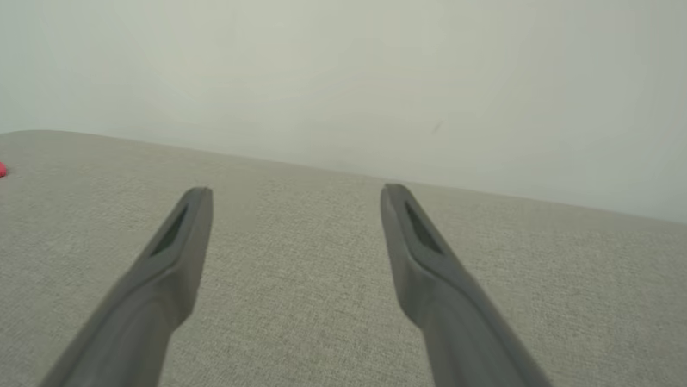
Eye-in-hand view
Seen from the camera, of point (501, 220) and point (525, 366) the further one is point (501, 220).
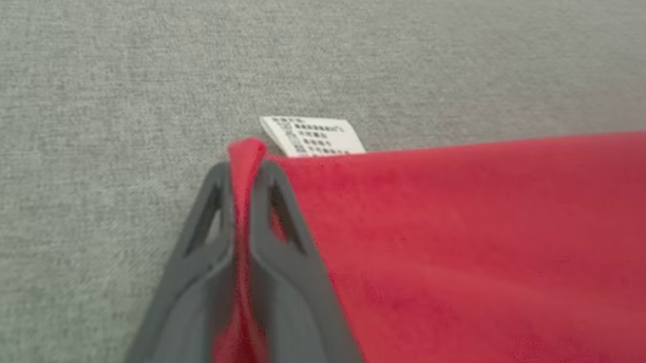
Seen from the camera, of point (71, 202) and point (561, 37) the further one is point (561, 37).
